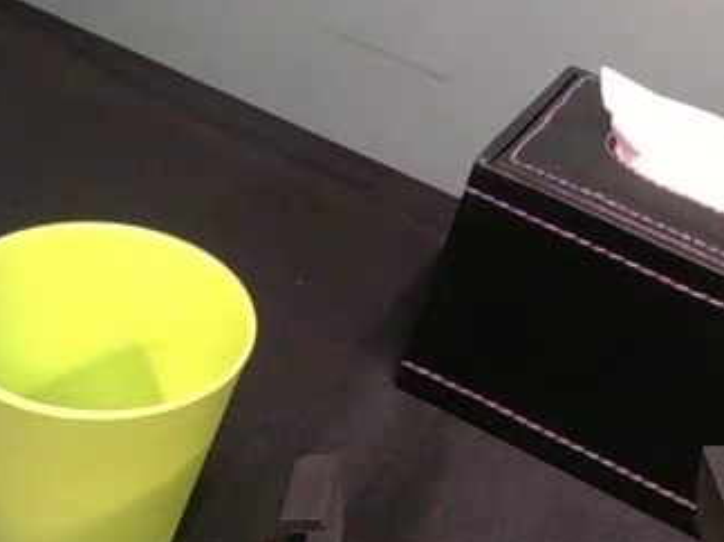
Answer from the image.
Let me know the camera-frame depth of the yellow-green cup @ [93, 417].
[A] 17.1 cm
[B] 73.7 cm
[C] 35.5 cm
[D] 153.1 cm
A
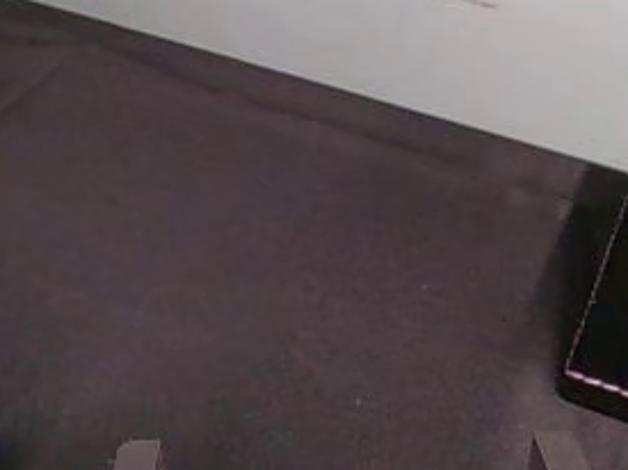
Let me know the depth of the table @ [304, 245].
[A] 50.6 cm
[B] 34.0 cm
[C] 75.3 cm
B
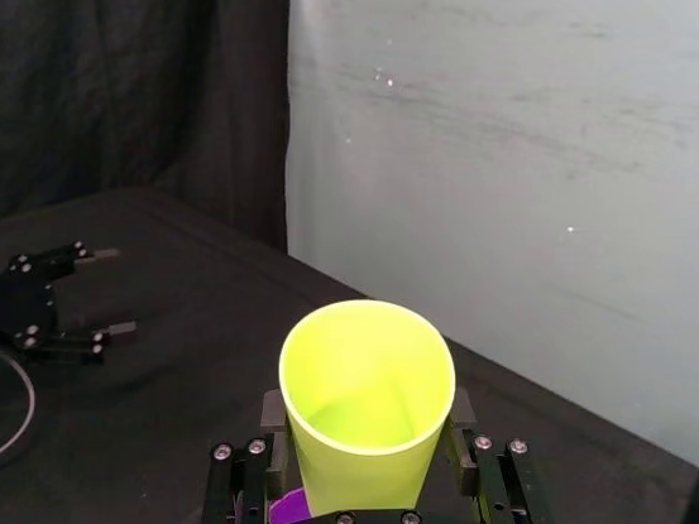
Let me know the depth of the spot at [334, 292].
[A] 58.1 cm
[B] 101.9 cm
A
